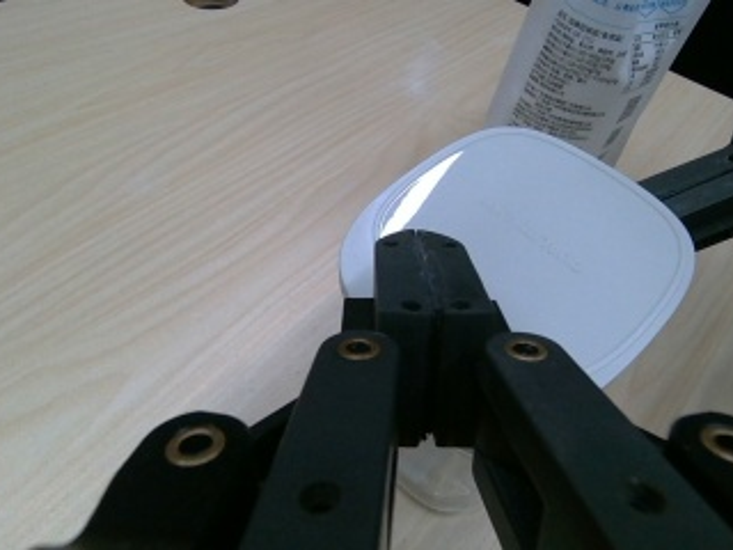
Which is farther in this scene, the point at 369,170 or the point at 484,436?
the point at 369,170

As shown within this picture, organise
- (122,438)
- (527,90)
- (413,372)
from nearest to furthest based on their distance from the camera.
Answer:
1. (413,372)
2. (122,438)
3. (527,90)

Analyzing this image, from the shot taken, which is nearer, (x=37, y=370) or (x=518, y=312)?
(x=518, y=312)

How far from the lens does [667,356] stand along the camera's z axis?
25.4 cm

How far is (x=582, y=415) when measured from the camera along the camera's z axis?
0.06 m

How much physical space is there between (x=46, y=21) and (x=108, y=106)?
0.13 metres

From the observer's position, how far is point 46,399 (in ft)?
0.69

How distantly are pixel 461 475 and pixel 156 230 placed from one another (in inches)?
7.86

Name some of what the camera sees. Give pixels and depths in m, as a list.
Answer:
- white lid [548, 237]: 0.126 m

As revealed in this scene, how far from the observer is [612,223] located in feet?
0.42

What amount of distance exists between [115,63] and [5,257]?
0.613 ft

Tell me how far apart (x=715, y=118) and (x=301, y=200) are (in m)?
0.36

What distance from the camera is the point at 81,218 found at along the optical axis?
275 millimetres

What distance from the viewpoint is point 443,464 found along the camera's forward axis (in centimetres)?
20.0

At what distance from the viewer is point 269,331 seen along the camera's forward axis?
0.24 m

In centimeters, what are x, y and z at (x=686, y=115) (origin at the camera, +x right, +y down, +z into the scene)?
(26.7, -13.3, 40.4)

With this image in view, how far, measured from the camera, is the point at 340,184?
12.21 inches

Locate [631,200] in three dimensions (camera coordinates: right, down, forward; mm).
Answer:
(72, -20, 133)
